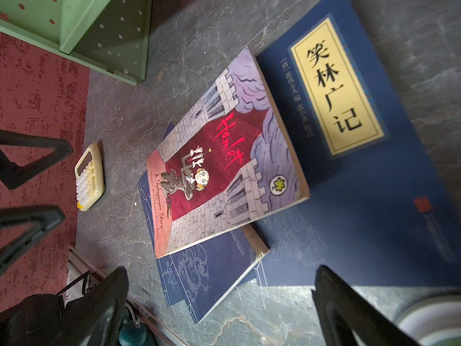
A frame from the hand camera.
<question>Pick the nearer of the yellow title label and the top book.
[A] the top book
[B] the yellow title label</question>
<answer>[B]</answer>
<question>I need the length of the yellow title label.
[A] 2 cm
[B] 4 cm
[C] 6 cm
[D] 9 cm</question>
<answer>[D]</answer>
